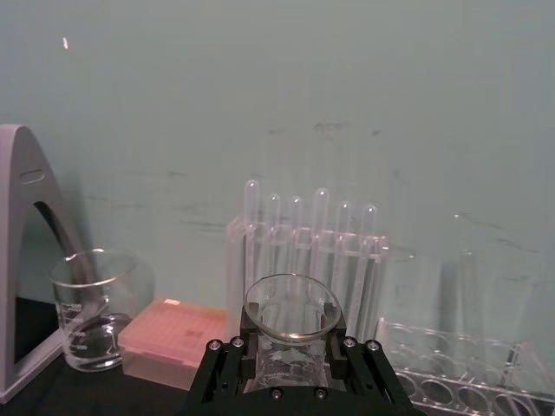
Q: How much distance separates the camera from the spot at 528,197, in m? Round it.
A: 0.33 m
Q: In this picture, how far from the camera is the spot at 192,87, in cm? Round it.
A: 37 cm
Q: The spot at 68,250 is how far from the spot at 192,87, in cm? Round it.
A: 26 cm
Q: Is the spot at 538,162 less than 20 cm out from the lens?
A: no
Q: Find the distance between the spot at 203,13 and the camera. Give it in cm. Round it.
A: 35 cm
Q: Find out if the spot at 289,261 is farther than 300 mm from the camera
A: yes
